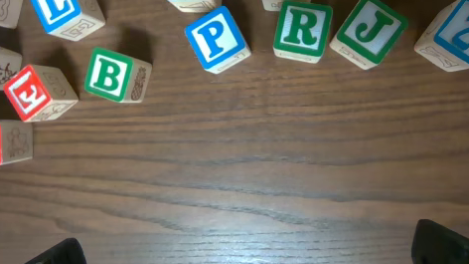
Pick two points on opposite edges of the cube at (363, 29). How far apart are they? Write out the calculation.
Actual size ≈ 3.0 cm
Opposite edges: (347, 18), (390, 48)
Size in the image = √((390 − 347)² + (48 − 18)²) = 52 px
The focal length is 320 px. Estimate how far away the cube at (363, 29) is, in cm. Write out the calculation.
Depth = focal length × actual size ÷ size in the image = 320 × 3.0 ÷ 52 = 18.5 cm
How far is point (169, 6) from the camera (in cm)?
23.0
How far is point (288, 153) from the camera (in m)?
0.229
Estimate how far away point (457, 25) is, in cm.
17.6
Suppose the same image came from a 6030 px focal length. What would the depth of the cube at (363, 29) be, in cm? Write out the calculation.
Depth = focal length × actual size ÷ size in the image = 6030 × 3.0 ÷ 52 = 347.9 cm
